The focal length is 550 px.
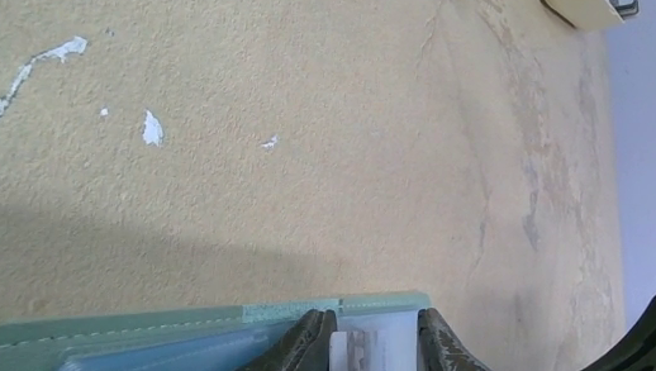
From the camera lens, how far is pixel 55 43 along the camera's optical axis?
0.367ft

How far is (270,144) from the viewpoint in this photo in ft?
0.505

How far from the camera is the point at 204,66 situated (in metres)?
0.140

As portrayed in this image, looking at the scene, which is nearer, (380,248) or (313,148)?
(313,148)

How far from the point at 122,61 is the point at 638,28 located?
0.737m

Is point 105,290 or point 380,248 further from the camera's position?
point 380,248

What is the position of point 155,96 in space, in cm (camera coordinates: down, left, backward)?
(-1.9, 3.7, -12.7)

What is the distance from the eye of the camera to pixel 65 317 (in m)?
0.104

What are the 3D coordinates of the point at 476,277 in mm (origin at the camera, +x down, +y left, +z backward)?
(45, -72, -255)

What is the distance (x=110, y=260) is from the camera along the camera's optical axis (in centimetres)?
11.3

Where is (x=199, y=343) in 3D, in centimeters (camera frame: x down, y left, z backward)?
(3.5, 2.8, -12.2)

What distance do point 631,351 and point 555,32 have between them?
1.045 ft

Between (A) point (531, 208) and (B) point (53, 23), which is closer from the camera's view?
(B) point (53, 23)

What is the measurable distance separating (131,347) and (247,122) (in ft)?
0.211

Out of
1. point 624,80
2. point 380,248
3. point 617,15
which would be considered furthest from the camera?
point 624,80

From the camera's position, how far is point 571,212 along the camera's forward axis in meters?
0.424

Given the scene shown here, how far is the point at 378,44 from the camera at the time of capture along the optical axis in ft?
0.680

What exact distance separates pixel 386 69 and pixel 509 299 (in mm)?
153

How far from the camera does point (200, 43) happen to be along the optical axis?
0.140m

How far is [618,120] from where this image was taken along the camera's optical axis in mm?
666

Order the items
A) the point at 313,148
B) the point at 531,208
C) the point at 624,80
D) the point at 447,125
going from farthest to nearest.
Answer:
1. the point at 624,80
2. the point at 531,208
3. the point at 447,125
4. the point at 313,148

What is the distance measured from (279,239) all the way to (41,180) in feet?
0.203

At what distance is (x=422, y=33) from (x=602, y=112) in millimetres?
443
